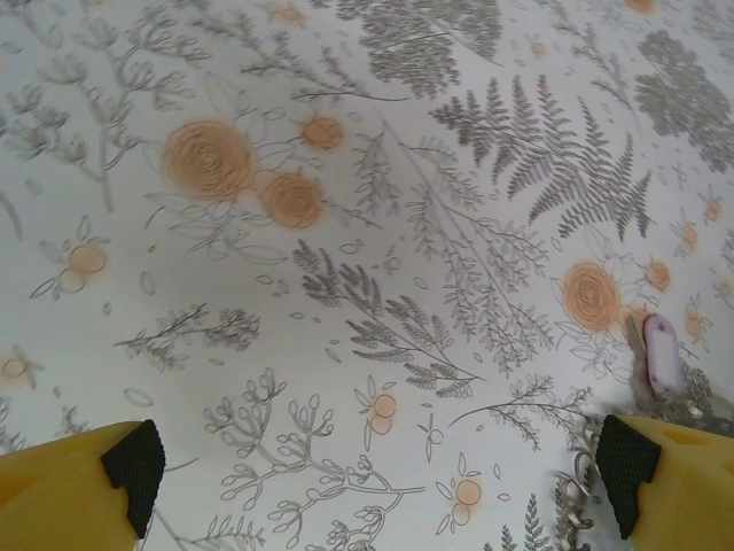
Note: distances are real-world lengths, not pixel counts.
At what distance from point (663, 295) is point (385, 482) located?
206mm

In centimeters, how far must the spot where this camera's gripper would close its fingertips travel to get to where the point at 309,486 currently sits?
11.1

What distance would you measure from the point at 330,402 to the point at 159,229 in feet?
0.34

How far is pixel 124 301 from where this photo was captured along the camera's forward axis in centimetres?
17.9

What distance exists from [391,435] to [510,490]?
0.223 ft

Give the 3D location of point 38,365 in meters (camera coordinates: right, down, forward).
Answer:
(-0.125, 0.033, 0.166)

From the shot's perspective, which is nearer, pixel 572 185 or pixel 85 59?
pixel 85 59

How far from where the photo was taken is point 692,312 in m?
0.28

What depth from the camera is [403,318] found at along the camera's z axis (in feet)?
0.71

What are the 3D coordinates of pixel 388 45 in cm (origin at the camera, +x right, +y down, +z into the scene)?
(1.0, -12.8, 24.6)

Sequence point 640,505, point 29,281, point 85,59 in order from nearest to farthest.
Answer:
point 640,505, point 29,281, point 85,59

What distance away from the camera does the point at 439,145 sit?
24.3 cm

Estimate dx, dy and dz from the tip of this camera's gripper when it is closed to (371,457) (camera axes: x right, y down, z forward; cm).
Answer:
(-0.2, 4.6, 10.4)

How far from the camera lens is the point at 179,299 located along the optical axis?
0.610 ft

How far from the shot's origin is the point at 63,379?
16.7 centimetres

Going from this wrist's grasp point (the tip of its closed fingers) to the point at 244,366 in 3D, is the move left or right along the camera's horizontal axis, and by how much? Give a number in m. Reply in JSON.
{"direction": "left", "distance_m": 0.055}

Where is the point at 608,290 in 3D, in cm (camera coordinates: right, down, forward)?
(13.9, 0.9, 26.0)

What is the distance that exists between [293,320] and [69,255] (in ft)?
0.30

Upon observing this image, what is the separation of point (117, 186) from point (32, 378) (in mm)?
81

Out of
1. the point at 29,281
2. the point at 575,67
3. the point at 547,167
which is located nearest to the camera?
the point at 29,281

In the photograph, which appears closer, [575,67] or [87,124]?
[87,124]

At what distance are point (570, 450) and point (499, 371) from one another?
0.06 metres

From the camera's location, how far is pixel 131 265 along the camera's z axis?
0.599 ft

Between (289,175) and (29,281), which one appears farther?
(289,175)

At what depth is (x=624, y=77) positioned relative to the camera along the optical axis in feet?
1.00

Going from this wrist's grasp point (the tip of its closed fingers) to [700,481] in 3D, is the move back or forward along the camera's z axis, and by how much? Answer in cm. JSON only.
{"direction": "back", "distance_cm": 2.7}

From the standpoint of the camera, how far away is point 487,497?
0.693 ft
